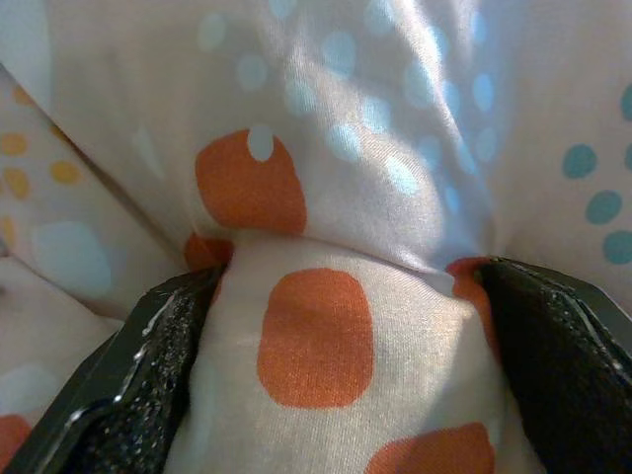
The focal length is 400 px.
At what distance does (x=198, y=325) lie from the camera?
0.263 feet

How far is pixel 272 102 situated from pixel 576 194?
0.232ft

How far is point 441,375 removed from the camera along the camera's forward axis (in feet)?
0.243

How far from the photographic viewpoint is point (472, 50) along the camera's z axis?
8.0cm

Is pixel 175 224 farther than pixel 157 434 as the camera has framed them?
Yes

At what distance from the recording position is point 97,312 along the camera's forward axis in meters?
0.094

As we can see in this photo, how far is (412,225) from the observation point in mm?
80

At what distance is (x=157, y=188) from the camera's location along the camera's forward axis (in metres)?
0.089

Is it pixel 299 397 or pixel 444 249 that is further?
pixel 444 249

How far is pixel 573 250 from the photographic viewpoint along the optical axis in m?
0.093

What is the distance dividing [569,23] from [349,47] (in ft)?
0.167

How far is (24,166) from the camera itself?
90 millimetres

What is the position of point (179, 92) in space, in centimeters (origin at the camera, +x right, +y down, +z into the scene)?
(-2.7, -2.9, 7.8)

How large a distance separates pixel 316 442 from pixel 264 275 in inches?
1.25

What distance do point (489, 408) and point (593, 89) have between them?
2.76 inches

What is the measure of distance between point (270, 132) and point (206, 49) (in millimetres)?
19

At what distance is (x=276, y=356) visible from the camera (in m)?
0.070

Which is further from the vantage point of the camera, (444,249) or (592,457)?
(444,249)

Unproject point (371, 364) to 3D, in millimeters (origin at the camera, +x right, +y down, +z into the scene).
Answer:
(10, 22, 70)

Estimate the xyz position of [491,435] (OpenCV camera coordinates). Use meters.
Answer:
(0.034, 0.038, 0.076)

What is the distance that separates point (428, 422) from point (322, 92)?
0.203ft
